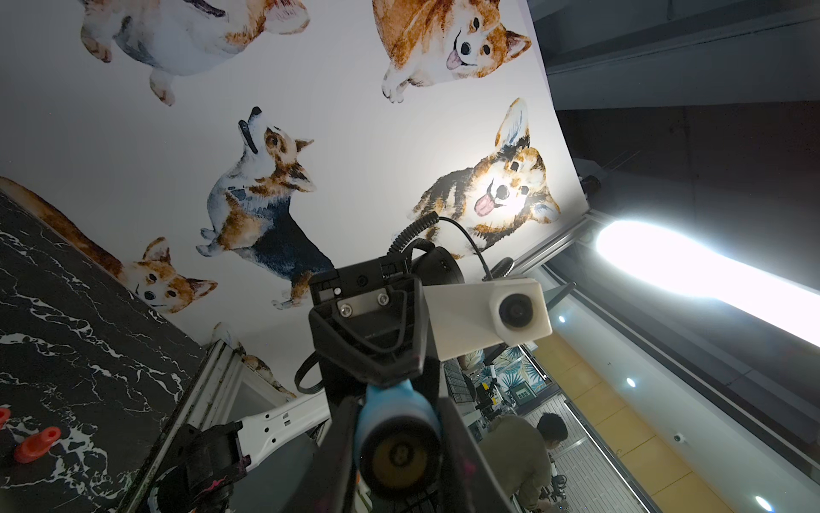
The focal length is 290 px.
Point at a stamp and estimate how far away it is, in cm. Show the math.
Pixel: (400, 426)
Edges: (355, 436), (440, 441)
Apparent size = sqrt((440 - 355)**2 + (441 - 436)**2) = 85 px
Real size ~ 2.2 cm
Depth = focal length * real size / apparent size = 290 * 2.2 / 85 = 7.5 cm
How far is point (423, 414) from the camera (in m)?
0.076
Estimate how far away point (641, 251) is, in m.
0.545
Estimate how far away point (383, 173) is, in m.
0.612
